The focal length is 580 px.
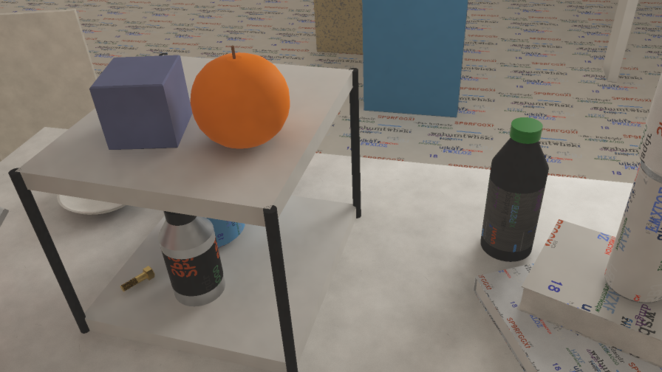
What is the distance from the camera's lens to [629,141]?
7.781ft

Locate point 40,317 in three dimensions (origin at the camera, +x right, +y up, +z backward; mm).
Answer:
(-306, -138, -606)

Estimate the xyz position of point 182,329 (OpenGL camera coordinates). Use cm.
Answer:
(-14.4, -14.0, -56.0)

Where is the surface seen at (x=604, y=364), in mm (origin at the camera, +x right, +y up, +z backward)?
(239, -156, -502)

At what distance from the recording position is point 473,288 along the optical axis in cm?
60.7

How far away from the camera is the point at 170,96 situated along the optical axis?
47.4 centimetres

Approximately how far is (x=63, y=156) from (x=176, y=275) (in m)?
0.154

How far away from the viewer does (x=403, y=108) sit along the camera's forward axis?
2.631 metres

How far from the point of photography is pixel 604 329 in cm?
51.1

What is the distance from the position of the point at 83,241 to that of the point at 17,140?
1370 mm

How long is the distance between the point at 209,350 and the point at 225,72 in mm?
267

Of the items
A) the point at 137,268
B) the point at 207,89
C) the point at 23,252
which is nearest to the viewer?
the point at 207,89

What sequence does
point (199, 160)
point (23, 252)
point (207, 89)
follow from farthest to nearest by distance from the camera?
1. point (23, 252)
2. point (199, 160)
3. point (207, 89)

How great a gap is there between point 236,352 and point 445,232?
28.7 centimetres

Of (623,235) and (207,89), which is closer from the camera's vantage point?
(207,89)

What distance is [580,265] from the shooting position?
557 millimetres

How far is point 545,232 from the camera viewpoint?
0.676 meters

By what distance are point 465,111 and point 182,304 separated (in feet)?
7.359

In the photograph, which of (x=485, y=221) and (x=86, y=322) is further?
(x=485, y=221)

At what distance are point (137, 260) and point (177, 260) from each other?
0.120 meters

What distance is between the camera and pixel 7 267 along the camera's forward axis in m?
0.671

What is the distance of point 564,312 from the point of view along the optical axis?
20.78 inches
